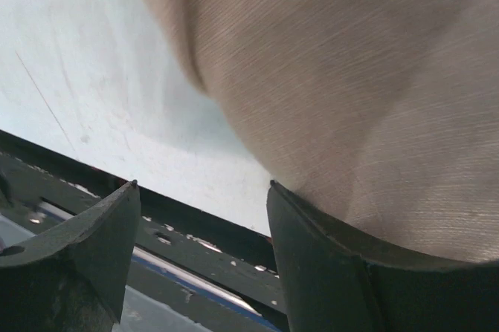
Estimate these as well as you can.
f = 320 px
How far laterally do the gripper fingers have to travel to be aligned with the cloth at 374,87, in cm? Number only. Use signs: + is right.

5.4

I want to know how far the cloth at 374,87 is from the camera. (Unit: cm) Number only.

10.0

